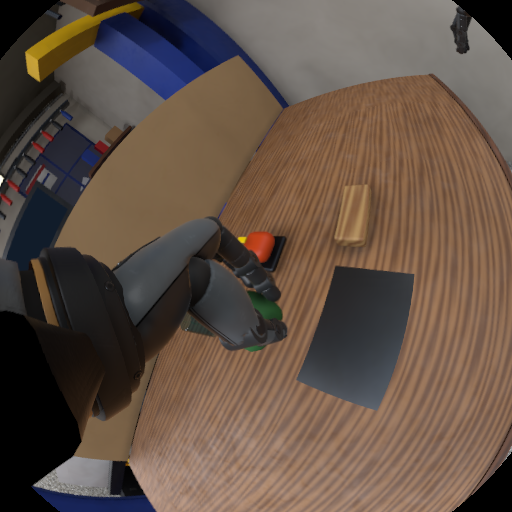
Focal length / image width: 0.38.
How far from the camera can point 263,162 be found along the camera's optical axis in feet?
2.361

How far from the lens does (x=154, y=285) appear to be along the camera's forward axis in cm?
6.1

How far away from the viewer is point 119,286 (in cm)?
5.4

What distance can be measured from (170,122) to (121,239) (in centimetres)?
43.6

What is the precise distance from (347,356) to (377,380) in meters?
0.065

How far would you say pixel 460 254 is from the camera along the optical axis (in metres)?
0.191

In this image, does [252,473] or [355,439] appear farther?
[252,473]

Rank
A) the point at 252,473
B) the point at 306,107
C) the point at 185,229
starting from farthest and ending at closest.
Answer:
the point at 306,107, the point at 252,473, the point at 185,229

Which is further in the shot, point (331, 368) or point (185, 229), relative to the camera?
point (331, 368)

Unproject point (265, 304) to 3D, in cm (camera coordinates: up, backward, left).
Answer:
(-4.3, -17.0, -0.9)

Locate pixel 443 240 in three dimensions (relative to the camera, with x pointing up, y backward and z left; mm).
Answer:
(26, -220, -319)

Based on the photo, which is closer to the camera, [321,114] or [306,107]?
[321,114]

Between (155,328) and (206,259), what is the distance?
51mm

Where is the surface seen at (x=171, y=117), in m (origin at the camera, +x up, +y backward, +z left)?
(0.494, -0.524, 0.301)

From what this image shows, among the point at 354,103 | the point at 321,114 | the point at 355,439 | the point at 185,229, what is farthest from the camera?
the point at 321,114

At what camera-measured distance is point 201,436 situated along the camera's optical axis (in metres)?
0.312

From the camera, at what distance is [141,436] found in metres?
0.415

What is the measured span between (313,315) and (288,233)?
0.684 ft

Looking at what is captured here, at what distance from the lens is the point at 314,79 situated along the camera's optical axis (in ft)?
3.293

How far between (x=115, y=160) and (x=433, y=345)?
0.830 metres

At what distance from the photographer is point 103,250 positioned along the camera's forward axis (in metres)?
0.437

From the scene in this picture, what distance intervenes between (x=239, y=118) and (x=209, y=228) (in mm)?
881

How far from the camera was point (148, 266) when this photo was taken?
6.5cm
